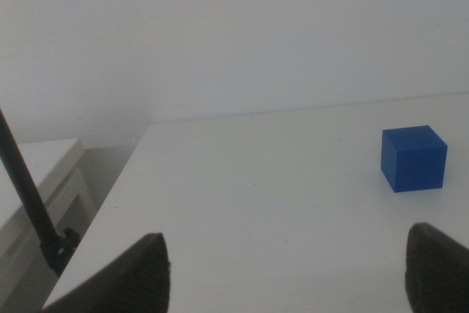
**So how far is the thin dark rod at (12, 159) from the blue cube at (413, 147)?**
Approximately 15.9 in.

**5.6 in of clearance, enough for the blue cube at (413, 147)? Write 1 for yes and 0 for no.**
1

